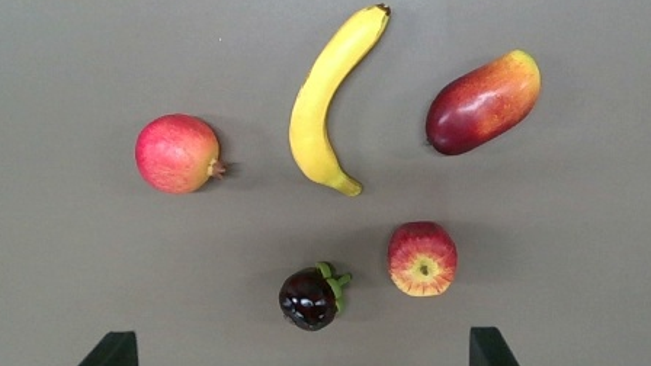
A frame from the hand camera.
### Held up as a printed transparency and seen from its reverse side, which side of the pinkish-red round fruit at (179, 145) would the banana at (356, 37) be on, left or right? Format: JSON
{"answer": "left"}

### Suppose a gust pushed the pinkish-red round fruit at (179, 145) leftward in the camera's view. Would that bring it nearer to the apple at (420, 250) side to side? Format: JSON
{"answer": "no"}

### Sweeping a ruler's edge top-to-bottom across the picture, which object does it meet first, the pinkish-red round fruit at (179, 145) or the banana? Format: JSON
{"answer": "the banana"}

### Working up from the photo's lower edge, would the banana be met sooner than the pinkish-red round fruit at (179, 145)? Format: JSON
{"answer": "no"}

